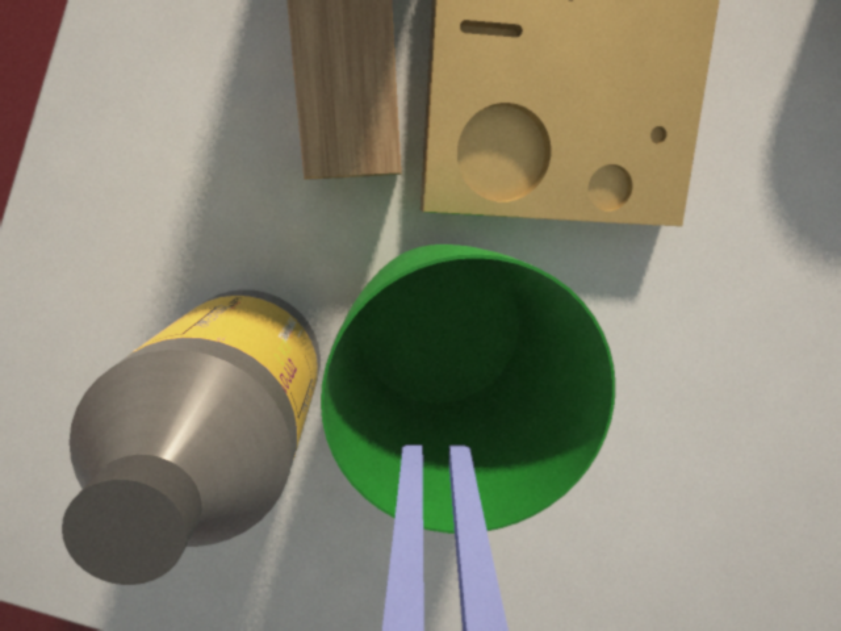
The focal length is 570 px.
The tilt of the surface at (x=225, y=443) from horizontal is 52 degrees.
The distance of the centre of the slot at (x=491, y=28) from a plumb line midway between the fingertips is 0.139 m.
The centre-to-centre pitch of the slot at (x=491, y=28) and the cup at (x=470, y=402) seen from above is 0.132 m.
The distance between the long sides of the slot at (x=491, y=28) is 0.005 m.
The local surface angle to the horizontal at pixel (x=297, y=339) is 90 degrees.
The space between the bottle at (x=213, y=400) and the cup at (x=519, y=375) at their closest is 0.012 m.
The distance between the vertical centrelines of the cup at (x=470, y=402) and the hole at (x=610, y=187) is 0.100 m.
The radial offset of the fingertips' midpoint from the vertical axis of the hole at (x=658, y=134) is 0.143 m.
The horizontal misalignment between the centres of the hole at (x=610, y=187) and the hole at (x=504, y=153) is 0.051 m.
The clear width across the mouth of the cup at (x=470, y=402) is 0.094 m.
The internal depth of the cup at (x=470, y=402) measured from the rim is 0.095 m.
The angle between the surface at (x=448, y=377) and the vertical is 90 degrees.
